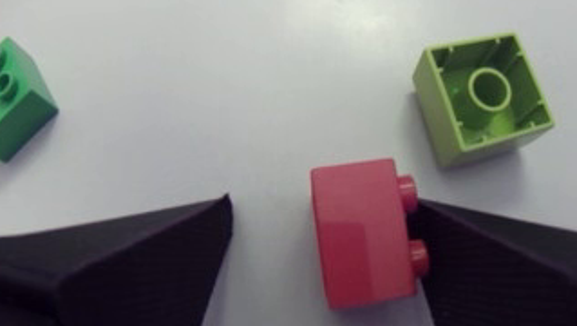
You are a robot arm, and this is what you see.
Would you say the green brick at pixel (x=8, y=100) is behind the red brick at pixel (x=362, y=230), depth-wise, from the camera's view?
yes

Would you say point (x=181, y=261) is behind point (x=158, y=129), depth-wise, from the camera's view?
no

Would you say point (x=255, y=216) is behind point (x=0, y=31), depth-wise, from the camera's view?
no

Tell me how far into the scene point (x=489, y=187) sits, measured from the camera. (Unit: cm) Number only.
11.7

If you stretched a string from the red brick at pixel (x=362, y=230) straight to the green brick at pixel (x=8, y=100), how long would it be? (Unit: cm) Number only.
11.9

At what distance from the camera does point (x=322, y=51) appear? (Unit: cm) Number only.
13.2

